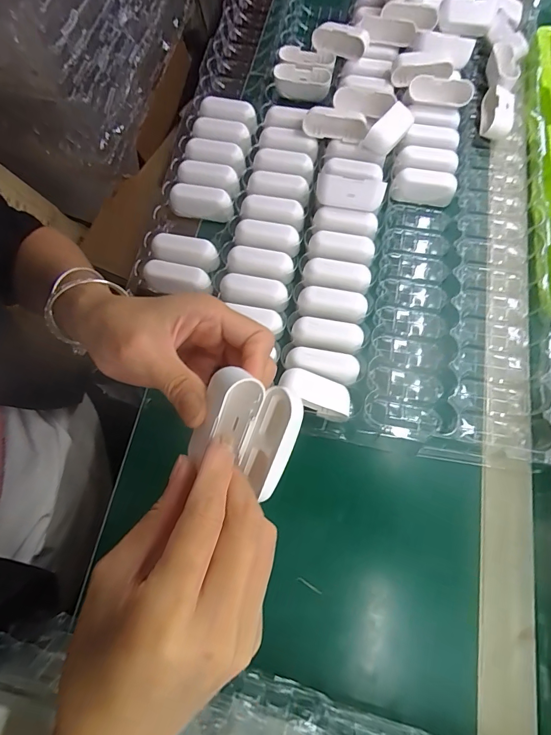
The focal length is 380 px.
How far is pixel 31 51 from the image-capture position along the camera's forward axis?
2.001 ft

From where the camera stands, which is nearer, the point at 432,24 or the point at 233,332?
the point at 233,332

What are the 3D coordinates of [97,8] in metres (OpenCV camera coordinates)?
(-0.311, -0.628, 0.672)

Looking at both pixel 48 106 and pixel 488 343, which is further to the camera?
pixel 48 106

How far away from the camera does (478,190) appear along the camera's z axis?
0.415 meters

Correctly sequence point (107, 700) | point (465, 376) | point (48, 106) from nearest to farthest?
point (107, 700)
point (465, 376)
point (48, 106)

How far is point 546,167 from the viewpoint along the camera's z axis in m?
0.405

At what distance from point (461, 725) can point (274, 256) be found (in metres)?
0.389

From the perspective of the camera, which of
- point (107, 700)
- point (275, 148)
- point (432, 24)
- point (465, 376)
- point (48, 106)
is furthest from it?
point (48, 106)

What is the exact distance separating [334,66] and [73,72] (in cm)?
49.5

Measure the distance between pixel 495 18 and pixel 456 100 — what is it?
14.9 cm

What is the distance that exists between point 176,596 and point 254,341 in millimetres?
132

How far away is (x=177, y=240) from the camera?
367mm

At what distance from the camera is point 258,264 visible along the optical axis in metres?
0.360

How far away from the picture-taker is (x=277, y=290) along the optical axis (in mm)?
354

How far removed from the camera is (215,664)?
0.139 meters

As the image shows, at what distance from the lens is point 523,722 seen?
26.4cm

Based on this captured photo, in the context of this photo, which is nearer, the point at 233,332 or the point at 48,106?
the point at 233,332

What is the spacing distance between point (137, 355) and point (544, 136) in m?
0.483

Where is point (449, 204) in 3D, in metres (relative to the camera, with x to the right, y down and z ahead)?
(0.183, -0.171, 0.403)

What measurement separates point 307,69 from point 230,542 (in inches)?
19.84

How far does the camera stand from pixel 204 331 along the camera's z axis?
0.232m

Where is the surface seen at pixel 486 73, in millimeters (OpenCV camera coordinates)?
(248, -346, 452)
